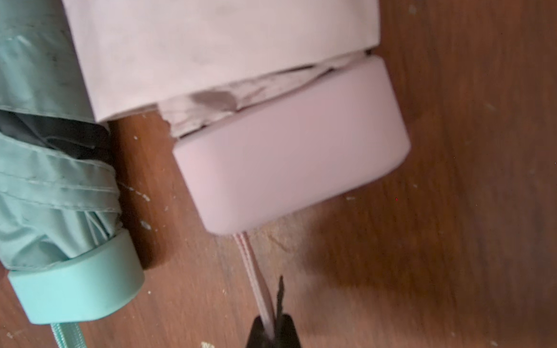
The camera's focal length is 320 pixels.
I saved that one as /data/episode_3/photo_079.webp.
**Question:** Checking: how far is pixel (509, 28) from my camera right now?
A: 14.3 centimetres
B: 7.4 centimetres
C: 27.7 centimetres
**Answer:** B: 7.4 centimetres

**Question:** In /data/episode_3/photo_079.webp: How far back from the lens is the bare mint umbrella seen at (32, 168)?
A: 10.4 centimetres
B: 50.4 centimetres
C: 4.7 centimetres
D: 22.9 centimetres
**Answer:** A: 10.4 centimetres

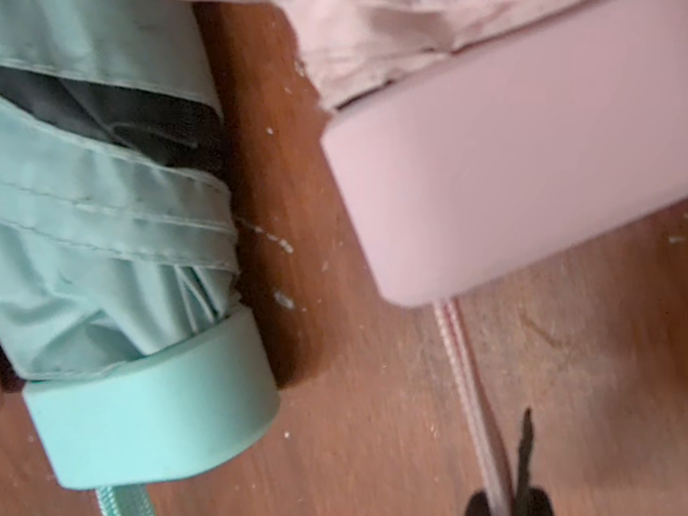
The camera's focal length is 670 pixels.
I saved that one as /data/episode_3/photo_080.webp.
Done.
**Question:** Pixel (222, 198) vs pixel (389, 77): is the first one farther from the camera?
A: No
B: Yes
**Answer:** B: Yes

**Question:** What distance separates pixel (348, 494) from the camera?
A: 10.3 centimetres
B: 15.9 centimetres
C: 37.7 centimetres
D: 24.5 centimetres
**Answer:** B: 15.9 centimetres

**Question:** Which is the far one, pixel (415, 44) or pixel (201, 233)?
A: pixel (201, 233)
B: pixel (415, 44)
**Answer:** A: pixel (201, 233)

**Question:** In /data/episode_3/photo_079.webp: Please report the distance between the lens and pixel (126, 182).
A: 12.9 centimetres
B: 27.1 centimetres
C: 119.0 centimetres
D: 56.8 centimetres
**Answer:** A: 12.9 centimetres

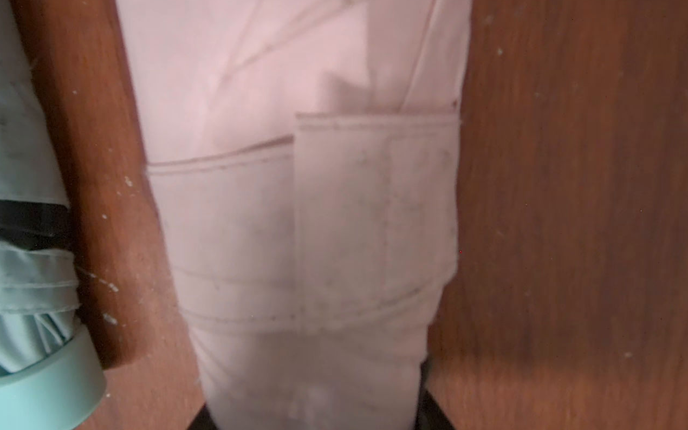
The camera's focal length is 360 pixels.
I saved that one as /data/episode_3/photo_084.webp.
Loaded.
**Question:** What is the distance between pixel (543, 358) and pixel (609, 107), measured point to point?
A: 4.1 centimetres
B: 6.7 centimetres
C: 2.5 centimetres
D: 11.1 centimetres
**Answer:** B: 6.7 centimetres

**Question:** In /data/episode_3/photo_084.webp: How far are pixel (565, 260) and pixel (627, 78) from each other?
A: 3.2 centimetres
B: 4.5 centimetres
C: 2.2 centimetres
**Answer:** B: 4.5 centimetres

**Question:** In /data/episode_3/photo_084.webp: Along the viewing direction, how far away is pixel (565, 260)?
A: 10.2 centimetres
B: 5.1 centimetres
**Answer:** A: 10.2 centimetres

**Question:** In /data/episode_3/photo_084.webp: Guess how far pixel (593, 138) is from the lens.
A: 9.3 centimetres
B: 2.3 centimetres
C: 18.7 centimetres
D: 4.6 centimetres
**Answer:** A: 9.3 centimetres

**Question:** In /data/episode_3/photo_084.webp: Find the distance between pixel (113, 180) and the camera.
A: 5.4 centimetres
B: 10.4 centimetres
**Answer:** B: 10.4 centimetres

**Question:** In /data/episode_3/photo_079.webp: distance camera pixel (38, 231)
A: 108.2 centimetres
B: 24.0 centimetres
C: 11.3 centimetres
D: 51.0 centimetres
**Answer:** C: 11.3 centimetres

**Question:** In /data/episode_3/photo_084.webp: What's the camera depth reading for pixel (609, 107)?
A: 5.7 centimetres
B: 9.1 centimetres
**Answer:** B: 9.1 centimetres

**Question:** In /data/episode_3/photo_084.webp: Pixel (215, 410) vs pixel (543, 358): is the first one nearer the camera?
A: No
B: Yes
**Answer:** B: Yes

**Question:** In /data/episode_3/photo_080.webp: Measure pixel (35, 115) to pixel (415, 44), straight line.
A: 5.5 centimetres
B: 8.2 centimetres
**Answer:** B: 8.2 centimetres

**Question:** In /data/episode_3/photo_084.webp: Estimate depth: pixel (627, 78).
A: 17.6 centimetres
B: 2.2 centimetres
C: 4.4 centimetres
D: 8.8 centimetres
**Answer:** D: 8.8 centimetres

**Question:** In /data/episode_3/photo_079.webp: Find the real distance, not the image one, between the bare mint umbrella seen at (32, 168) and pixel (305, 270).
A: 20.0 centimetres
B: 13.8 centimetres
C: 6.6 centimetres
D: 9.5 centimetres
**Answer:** D: 9.5 centimetres

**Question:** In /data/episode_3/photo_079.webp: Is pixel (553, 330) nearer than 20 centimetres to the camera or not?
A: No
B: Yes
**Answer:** B: Yes

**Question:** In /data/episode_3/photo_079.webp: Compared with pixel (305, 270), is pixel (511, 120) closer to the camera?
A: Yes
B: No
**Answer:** A: Yes

